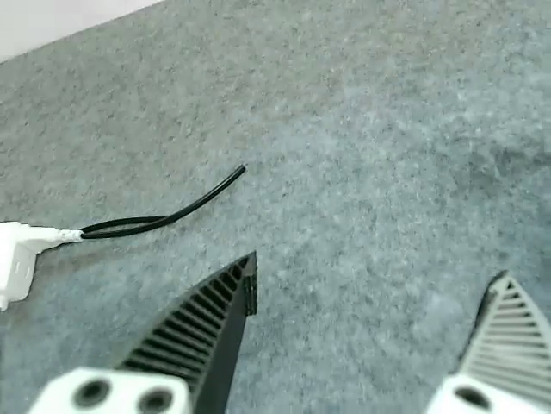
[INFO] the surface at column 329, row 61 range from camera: 31.5 cm
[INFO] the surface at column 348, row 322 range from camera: 21.4 cm
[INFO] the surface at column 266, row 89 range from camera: 31.7 cm
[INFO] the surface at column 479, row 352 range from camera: 8.2 cm
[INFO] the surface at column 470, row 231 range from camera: 22.1 cm
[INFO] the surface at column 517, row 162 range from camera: 23.2 cm
